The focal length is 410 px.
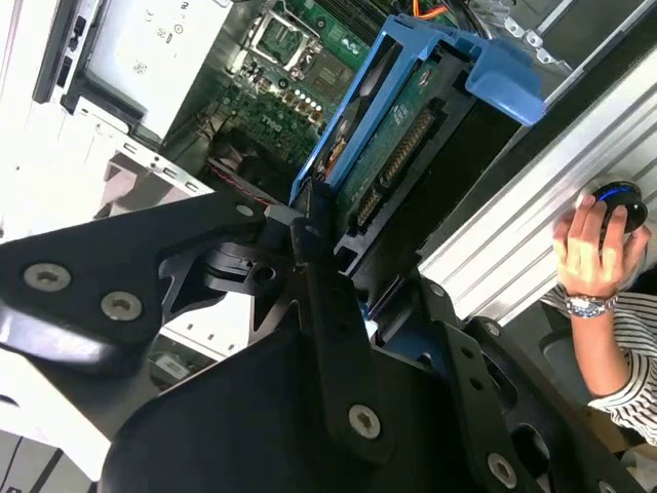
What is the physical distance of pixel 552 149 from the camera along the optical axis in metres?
0.502

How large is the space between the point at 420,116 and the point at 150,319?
0.279 ft

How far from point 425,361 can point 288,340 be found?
0.136 feet

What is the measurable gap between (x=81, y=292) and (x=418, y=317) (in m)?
0.084

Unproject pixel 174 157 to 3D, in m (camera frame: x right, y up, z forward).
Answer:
(-0.137, 0.078, 0.366)

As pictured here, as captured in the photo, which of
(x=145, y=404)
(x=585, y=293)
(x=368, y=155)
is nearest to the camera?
(x=145, y=404)

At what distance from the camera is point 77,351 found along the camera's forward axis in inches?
2.45

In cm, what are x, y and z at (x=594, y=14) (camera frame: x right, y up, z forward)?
(24.1, 20.6, 36.2)

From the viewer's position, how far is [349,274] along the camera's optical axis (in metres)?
0.133

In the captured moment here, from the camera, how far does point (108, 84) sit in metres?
0.334

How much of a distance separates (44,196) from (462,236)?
0.602 metres

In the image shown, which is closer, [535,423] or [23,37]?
[535,423]

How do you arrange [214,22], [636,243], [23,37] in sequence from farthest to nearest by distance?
1. [636,243]
2. [23,37]
3. [214,22]

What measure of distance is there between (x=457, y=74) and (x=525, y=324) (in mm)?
1003

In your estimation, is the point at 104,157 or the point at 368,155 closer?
the point at 368,155

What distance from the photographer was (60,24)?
0.978ft

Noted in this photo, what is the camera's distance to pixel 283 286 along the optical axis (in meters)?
0.112

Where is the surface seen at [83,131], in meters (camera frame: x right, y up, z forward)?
(-0.315, 0.146, 0.524)

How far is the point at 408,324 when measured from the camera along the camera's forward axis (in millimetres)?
119

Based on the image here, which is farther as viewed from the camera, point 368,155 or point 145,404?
point 368,155

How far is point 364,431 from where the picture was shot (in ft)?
0.207

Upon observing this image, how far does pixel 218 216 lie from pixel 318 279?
0.032 m

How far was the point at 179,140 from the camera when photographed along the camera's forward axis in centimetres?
39.0
